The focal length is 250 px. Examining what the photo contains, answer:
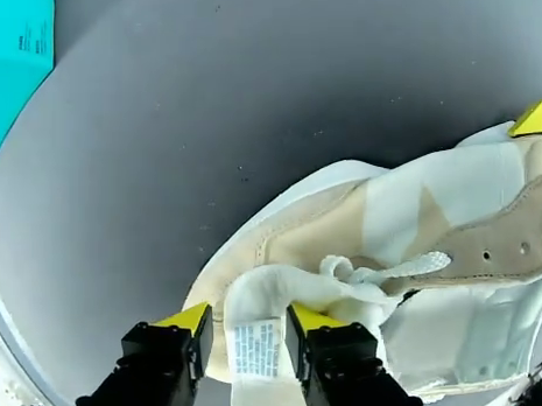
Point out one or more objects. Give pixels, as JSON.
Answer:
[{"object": "shoe tongue", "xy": [259, 335]}]

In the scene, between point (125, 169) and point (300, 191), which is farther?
point (125, 169)

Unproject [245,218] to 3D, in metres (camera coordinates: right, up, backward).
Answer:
(-0.016, -0.010, -0.152)

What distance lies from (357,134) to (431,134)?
5.3cm

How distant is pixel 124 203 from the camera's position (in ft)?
0.525

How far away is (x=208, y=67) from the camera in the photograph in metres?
0.135

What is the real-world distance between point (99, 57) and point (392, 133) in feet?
0.732

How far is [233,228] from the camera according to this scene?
15.4 centimetres

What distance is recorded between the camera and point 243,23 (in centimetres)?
12.7

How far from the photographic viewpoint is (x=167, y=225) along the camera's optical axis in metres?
0.159

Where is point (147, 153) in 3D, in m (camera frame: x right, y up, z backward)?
(-0.083, 0.034, -0.150)

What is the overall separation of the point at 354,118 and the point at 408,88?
44mm

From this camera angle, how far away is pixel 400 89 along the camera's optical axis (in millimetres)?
126

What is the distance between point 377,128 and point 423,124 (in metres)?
0.034

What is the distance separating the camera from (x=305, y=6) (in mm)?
120

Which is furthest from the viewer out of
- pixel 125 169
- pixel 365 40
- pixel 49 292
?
pixel 49 292

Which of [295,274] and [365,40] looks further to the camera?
[365,40]

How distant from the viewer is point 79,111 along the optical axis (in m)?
0.149
